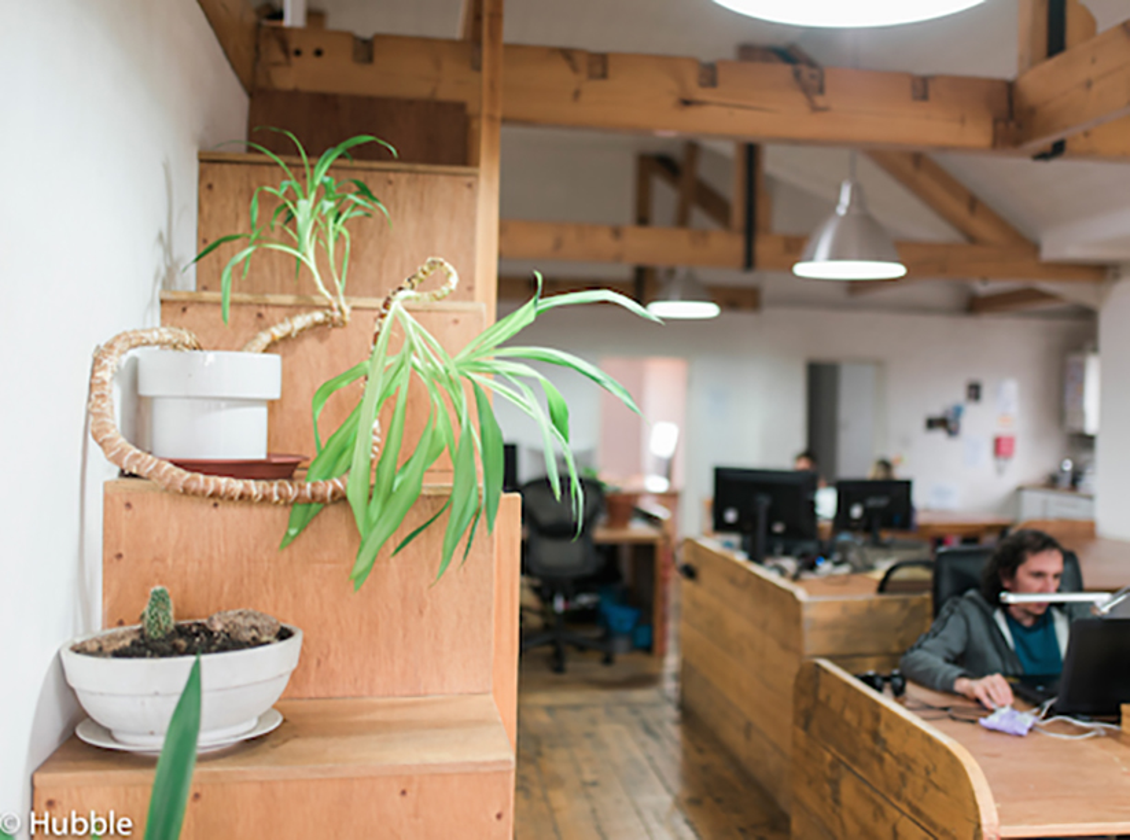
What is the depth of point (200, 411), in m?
1.726
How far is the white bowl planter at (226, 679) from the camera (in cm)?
137.5
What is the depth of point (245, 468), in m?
1.733
